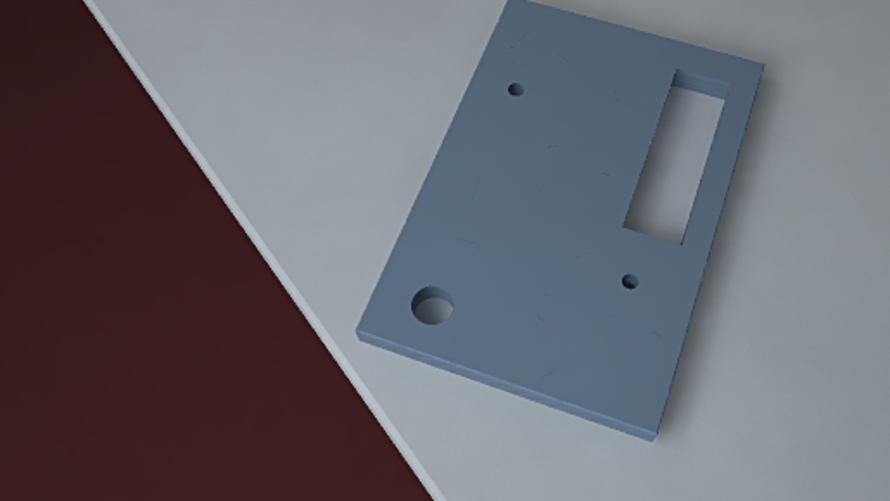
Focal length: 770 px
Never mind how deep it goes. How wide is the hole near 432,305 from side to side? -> About 1.4 centimetres
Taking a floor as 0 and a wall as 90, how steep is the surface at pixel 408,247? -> About 0°
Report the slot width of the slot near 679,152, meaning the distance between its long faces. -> About 2.1 centimetres
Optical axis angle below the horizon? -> About 62°
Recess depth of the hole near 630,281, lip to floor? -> About 0.6 centimetres
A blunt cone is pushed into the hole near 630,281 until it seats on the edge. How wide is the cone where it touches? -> About 0.6 centimetres
